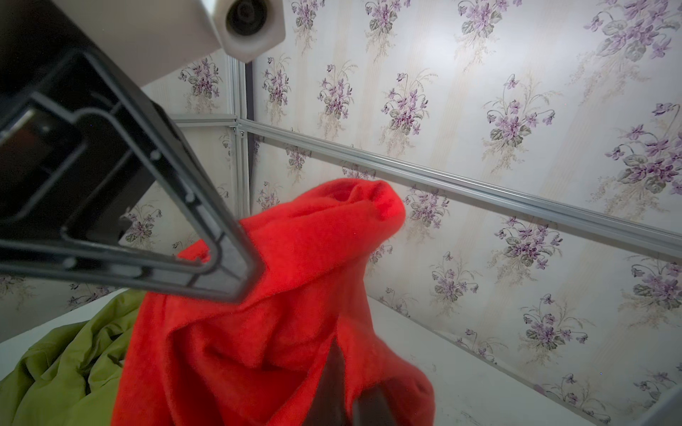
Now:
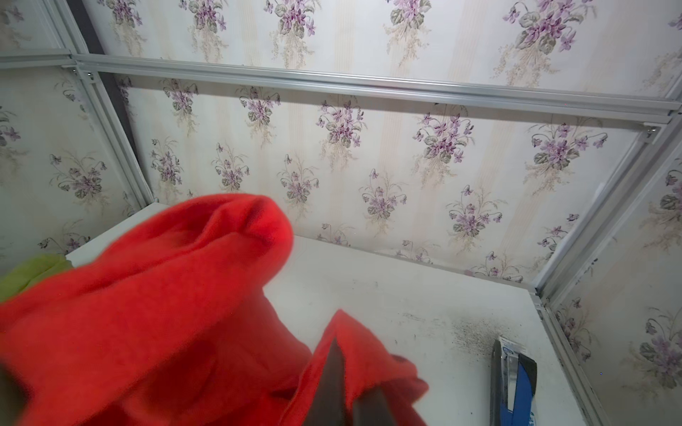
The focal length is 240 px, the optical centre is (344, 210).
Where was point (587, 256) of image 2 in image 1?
out of view
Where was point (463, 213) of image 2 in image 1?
[540, 321]
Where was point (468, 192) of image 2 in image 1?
[548, 301]
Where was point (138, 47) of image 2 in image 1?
[278, 118]
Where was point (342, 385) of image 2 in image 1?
on the gripper
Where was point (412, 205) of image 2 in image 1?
[483, 296]
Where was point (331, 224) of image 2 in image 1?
[395, 291]
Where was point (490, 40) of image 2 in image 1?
[589, 169]
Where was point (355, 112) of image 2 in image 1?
[441, 199]
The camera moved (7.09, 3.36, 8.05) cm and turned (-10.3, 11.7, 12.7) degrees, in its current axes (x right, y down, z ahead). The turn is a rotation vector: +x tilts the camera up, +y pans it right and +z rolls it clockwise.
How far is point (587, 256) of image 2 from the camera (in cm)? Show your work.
Match in image 1: out of view, so can't triangulate
Depth ≈ 50.5 cm
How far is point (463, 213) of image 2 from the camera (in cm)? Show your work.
Match in image 1: (540, 321)
Lens distortion: small, but non-square pixels can throw off triangulation
Depth ≈ 57.8 cm
